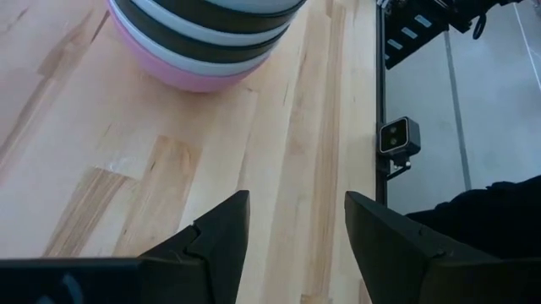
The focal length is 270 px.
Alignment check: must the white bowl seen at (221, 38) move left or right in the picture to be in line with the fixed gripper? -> right
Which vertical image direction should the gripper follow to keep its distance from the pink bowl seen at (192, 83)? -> down
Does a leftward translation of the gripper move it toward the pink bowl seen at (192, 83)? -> yes
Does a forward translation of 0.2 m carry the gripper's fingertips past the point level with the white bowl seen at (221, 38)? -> yes
